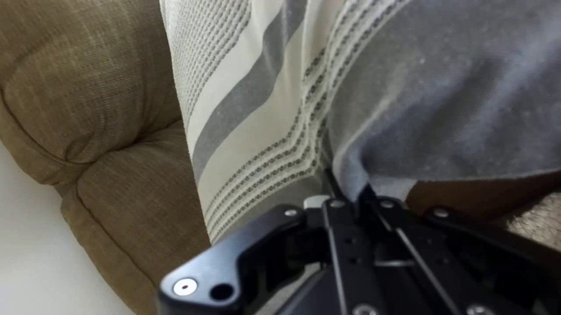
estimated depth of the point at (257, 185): 18.1 cm
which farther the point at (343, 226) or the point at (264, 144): The point at (264, 144)
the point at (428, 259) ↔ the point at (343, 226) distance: 2.7 cm
